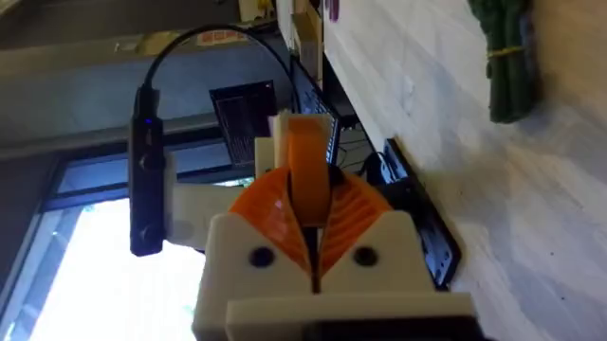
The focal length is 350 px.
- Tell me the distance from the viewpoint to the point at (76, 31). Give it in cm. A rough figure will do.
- Approximately 268 centimeters
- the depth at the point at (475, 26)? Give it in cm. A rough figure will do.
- Approximately 28 centimeters
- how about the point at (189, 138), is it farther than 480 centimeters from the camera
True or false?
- False
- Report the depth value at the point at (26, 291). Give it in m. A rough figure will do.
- Approximately 2.44 meters
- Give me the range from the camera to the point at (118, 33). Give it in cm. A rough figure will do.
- Approximately 268 centimeters
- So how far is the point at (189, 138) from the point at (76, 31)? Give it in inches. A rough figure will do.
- Approximately 48 inches
